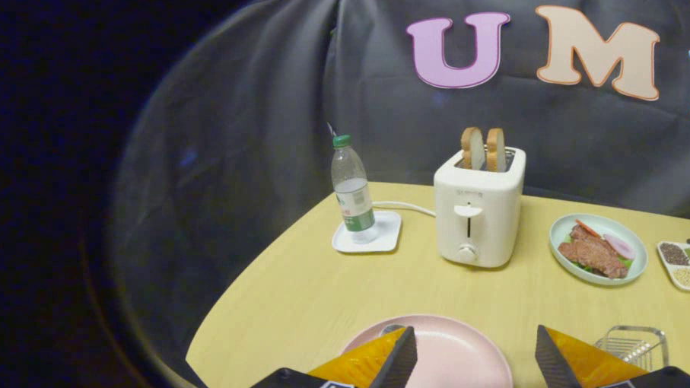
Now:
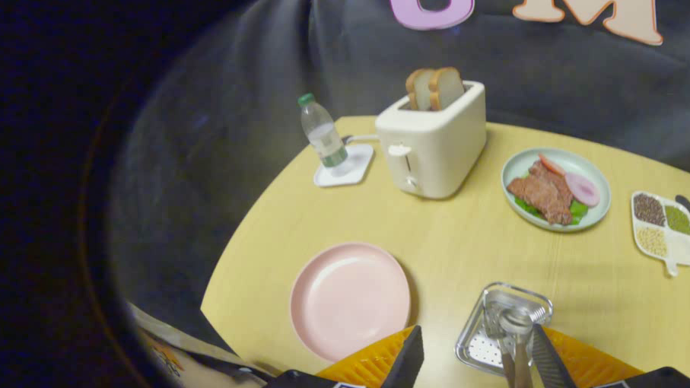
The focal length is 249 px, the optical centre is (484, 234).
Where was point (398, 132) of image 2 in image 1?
[467, 190]
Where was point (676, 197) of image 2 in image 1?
[687, 240]
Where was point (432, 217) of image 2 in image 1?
[489, 288]
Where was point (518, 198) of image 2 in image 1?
[572, 260]
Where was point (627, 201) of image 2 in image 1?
[656, 251]
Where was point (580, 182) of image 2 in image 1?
[616, 241]
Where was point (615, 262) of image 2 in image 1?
[665, 303]
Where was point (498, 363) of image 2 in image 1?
out of view
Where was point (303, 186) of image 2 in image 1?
[316, 250]
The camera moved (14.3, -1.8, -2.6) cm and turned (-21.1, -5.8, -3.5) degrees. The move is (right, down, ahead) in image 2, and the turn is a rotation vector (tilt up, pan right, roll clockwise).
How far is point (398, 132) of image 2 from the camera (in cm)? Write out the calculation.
Same point in image 1: (467, 190)
Lens distortion: too large to triangulate
Estimated depth ≈ 32.4 cm
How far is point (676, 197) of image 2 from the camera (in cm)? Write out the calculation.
Same point in image 1: (687, 240)
Lens distortion: too large to triangulate
Estimated depth ≈ 45.0 cm
